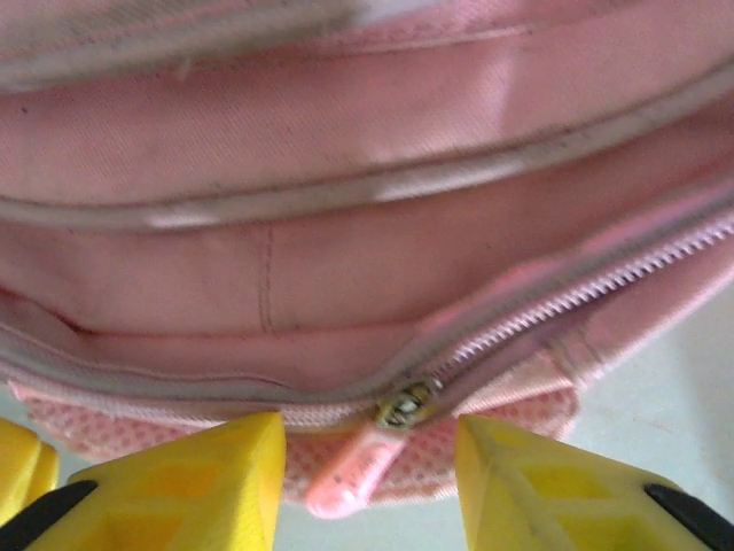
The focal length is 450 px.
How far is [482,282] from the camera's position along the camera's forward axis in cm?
9.8

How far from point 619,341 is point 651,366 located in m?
0.07

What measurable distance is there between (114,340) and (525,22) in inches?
4.43

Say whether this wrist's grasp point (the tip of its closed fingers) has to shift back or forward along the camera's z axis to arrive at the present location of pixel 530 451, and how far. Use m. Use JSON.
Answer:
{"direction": "back", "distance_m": 0.020}

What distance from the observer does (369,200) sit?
0.09 m

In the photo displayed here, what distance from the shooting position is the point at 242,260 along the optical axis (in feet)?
0.33

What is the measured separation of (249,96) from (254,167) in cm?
1.4

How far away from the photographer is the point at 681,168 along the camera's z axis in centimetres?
8.9

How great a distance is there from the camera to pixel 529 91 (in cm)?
8.4

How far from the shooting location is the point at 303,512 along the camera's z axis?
167 mm

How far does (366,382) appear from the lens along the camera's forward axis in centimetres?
9.4

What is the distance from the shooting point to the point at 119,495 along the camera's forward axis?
62 millimetres

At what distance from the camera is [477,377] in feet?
0.31

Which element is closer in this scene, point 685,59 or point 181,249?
point 685,59

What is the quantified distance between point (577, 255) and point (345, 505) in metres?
0.07

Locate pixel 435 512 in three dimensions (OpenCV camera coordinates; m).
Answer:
(0.026, 0.086, 0.163)

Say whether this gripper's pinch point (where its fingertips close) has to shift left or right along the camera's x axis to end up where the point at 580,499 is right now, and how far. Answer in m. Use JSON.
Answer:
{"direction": "right", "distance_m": 0.028}

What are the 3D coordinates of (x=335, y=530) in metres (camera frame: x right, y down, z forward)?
(-0.011, 0.095, 0.167)

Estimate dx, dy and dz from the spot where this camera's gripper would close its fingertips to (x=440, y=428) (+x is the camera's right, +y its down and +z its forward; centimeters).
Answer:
(1.5, 0.0, 0.5)

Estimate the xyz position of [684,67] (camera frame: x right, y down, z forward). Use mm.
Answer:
(58, -38, 81)

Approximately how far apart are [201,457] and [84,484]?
0.02 m

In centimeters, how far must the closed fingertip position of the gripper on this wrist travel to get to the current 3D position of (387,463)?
0.9

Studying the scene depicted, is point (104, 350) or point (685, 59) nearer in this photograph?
point (685, 59)

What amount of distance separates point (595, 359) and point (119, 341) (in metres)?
0.11
